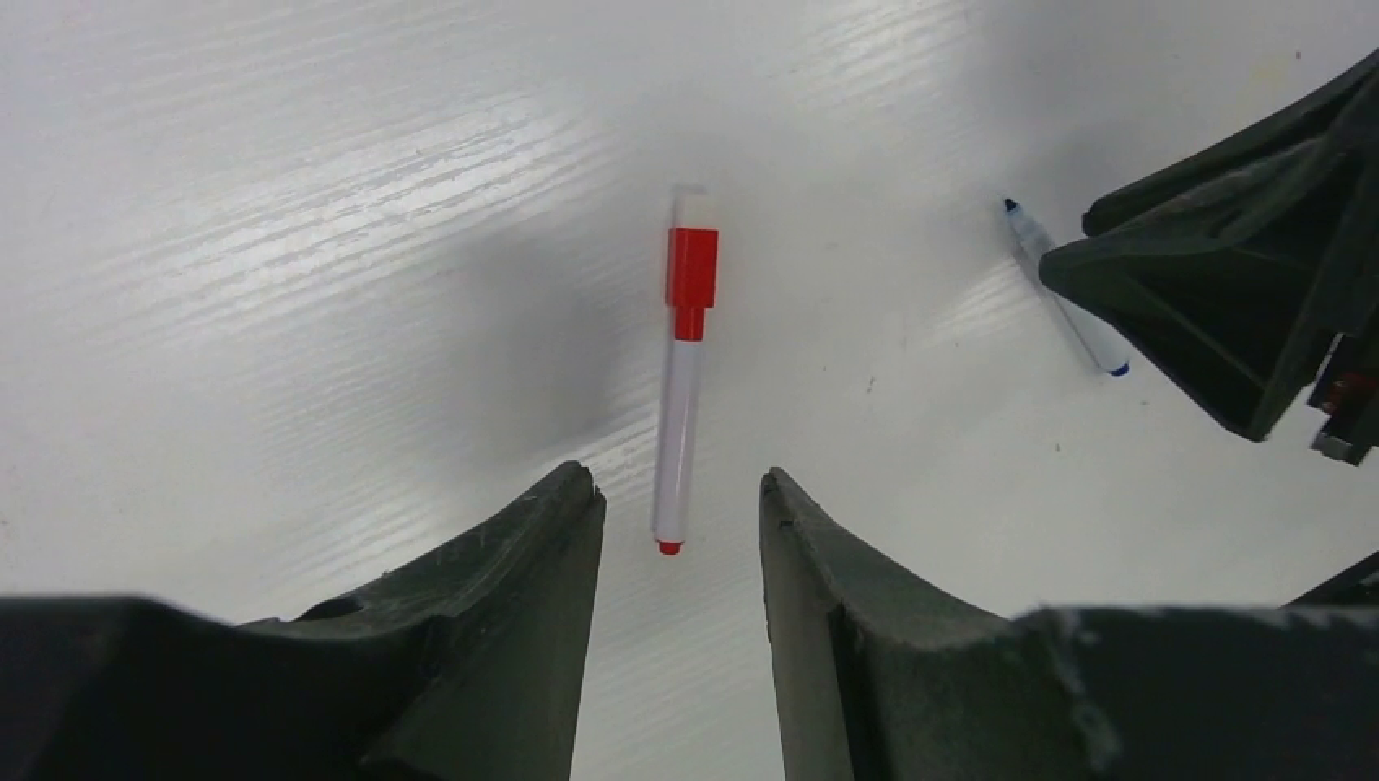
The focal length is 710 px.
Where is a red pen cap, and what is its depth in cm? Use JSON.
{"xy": [691, 277], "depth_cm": 21.1}
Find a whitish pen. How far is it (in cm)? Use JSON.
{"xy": [677, 427], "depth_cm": 22.7}
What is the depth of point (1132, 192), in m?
0.213
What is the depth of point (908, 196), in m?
0.237
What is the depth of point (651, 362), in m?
0.224
